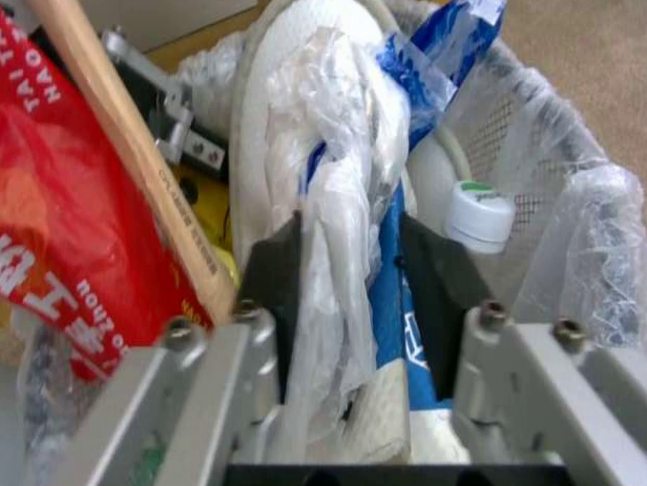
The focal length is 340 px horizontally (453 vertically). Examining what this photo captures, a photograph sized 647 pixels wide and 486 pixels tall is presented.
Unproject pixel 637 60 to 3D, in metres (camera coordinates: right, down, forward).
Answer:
(0.646, -0.281, 0.686)

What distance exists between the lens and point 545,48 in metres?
0.761

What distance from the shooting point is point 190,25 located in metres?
0.853

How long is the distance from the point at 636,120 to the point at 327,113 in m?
0.758

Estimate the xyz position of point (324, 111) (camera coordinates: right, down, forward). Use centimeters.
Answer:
(0.0, -3.6, 12.2)

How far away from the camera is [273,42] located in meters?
0.164

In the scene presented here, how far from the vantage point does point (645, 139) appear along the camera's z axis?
579 millimetres

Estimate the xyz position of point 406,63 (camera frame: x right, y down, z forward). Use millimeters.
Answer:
(38, -62, 155)

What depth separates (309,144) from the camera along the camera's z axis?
12.3 centimetres

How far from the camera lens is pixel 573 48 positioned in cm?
74.4

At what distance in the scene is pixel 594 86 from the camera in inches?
26.37

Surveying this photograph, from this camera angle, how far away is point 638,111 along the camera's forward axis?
614mm

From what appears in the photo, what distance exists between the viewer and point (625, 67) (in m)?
0.682
